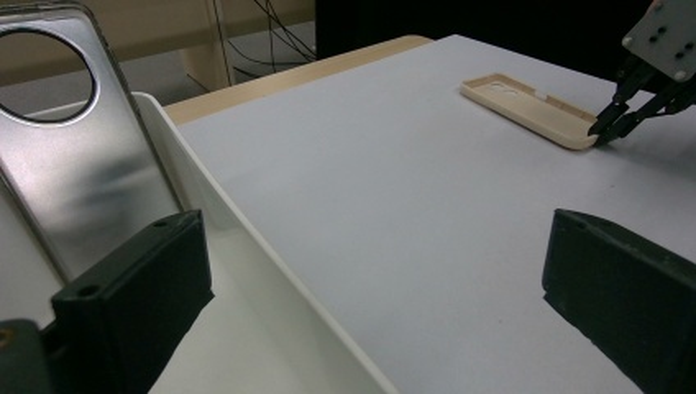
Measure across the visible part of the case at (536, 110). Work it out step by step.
Real size ≈ 16.7 cm
Opposite edges: (474, 79), (597, 140)
Size in pixels = √((597 - 474)² + (140 - 79)²) = 137 px
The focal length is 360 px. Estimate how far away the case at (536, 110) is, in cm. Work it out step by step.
Depth = focal length · real size / size in pixels = 360 · 16.7 / 137 = 43.9 cm
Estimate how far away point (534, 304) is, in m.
0.23
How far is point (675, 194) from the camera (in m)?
0.32
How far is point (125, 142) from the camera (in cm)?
23.3
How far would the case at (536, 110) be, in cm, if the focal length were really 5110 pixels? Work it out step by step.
Depth = focal length · real size / size in pixels = 5110 · 16.7 / 137 = 622.9 cm
